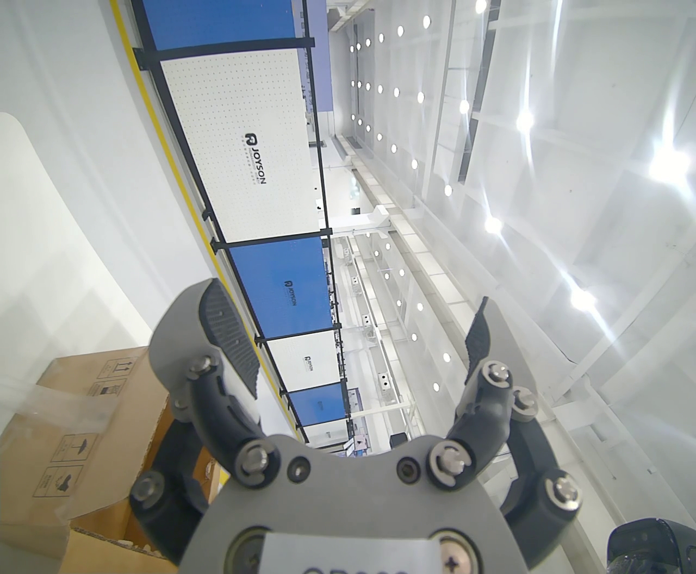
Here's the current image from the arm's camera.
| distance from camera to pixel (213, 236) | 8.7 ft |
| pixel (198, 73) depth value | 5.8 ft |
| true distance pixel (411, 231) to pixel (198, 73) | 13.2 ft |
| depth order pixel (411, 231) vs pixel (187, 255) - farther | Pixel (411, 231) |
